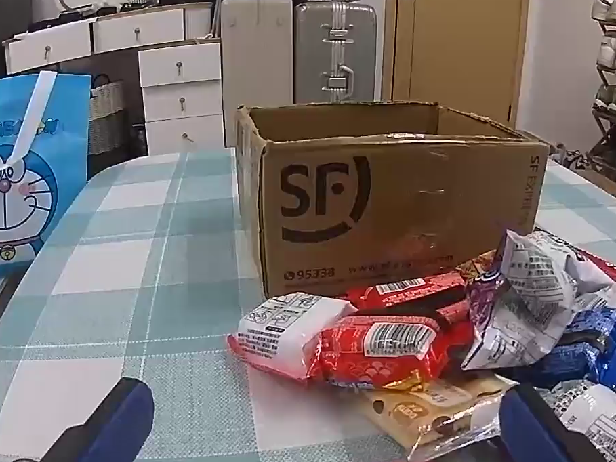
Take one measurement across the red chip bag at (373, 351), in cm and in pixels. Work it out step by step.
Real span ≈ 5.9 cm
Edges: (318, 351), (449, 353)
Span in the image = √((449 - 318)² + (353 - 351)²) = 131 px
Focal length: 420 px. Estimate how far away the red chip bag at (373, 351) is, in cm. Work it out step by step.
Depth = focal length × real span / span in the image = 420 × 5.9 / 131 = 18.9 cm
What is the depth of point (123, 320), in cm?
25.0
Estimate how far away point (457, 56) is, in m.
2.156
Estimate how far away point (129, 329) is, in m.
0.242
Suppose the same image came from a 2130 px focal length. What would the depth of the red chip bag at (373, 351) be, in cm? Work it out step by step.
Depth = focal length × real span / span in the image = 2130 × 5.9 / 131 = 95.9 cm
